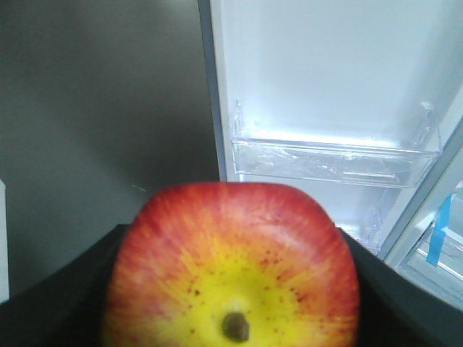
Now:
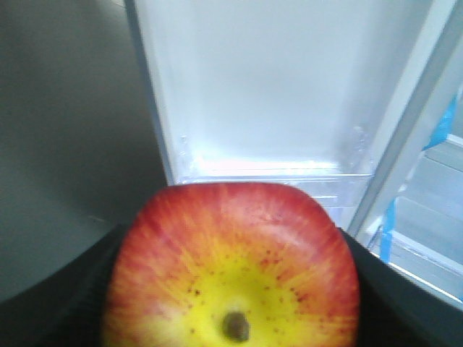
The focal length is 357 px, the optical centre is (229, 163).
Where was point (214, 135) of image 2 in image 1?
[270, 101]
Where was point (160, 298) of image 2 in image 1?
moved
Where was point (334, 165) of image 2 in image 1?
[394, 145]
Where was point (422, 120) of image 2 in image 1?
out of view
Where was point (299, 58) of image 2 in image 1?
[374, 18]
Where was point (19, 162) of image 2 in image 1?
[70, 129]
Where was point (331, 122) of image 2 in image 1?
[398, 95]
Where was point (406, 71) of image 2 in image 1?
out of view
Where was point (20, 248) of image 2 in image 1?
[66, 209]
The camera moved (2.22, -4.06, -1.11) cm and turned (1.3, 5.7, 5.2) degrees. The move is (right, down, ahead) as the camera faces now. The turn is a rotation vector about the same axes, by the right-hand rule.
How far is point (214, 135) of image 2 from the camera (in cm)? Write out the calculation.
Match in image 1: (270, 101)
Lens distortion: small
Corrected for the turn = (270, 101) rotated by (-1.3, -5.7, -5.2) degrees = (229, 108)
Shift in y = 108 − 135 = -27 px
Pixels from centre = 108 − 163 = -55 px
Depth = (focal length × move down − pixels from centre × move ahead) ÷ shift = (357 × (-4.06) − (-55) × (-1.11)) ÷ (-27) = (-1449.42 − 61.05) ÷ (-27) = -1510.47 ÷ (-27) = 55.9 cm
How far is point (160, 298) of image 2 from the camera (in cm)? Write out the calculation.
Match in image 1: it moved, so can't triangulate
Depth by eye ≈ 8.2 cm
